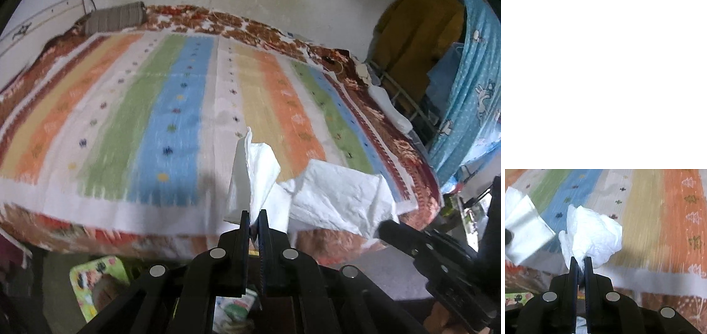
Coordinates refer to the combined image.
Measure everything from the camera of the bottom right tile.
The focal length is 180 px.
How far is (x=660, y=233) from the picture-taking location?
360 millimetres

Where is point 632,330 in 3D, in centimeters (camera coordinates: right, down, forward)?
(1.1, 3.2, 6.7)

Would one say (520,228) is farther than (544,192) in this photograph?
No

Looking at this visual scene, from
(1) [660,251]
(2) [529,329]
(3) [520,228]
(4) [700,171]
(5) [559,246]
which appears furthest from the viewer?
(4) [700,171]

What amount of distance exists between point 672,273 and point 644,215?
15.2cm

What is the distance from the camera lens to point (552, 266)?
14.15 inches

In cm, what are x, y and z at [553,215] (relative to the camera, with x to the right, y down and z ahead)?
(-13.7, -9.2, 44.2)

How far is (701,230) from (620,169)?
310 millimetres

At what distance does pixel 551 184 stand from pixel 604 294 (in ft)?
1.73

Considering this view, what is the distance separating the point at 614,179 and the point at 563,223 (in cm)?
20.6

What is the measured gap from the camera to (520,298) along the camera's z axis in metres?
0.65

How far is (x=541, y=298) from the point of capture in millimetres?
80

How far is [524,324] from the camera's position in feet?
0.21

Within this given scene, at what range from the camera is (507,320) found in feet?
0.22

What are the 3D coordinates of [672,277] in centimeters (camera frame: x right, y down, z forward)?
(12.0, 5.0, 30.4)

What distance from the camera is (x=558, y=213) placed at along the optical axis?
442 mm

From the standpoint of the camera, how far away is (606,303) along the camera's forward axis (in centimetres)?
8.4

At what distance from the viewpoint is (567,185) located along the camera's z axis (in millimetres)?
507

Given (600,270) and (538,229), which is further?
(600,270)

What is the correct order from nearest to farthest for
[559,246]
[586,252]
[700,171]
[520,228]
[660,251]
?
[586,252] → [520,228] → [660,251] → [559,246] → [700,171]

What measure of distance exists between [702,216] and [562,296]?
384 mm

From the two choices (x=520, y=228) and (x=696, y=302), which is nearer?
(x=520, y=228)
